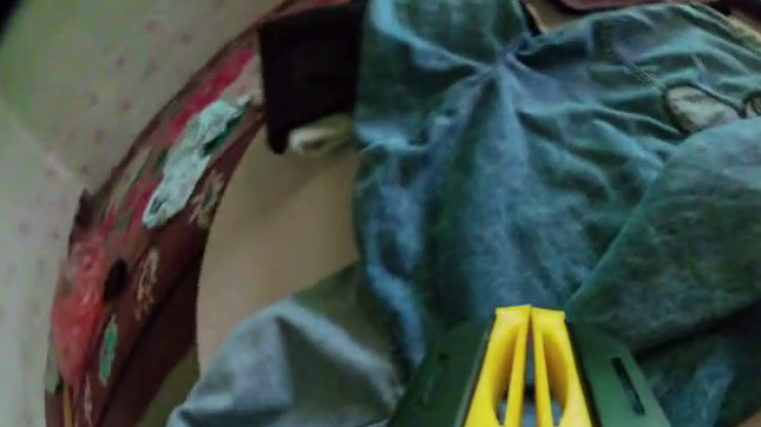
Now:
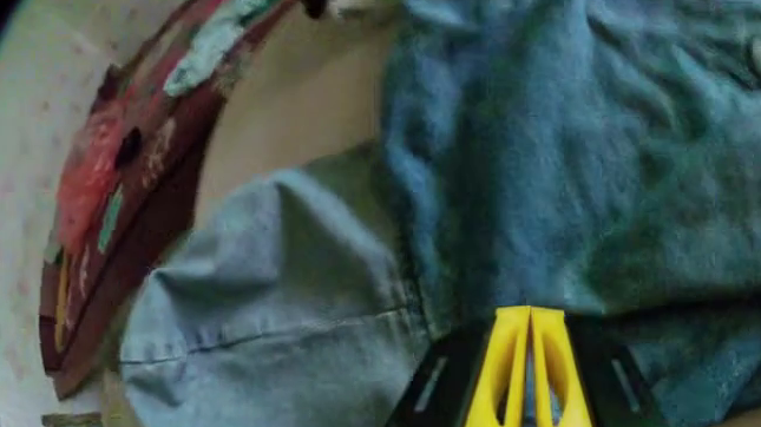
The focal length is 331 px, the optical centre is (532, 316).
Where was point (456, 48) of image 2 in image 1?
[410, 171]
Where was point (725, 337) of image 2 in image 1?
[694, 367]
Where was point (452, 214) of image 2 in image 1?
[436, 320]
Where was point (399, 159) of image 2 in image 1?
[380, 281]
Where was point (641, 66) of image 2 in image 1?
[571, 148]
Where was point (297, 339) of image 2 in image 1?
out of view
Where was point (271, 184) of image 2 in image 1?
[270, 318]
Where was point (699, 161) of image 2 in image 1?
[641, 218]
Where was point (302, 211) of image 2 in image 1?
[302, 340]
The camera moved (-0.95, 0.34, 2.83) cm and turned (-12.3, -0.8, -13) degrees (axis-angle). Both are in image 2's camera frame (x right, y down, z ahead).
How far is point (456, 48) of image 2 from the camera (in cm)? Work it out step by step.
In image 1: (410, 171)
Lens distortion: too large to triangulate
Estimated depth ≈ 20.5 cm
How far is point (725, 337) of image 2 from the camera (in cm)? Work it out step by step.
In image 1: (694, 367)
Lens distortion: too large to triangulate
Estimated depth ≈ 18.9 cm
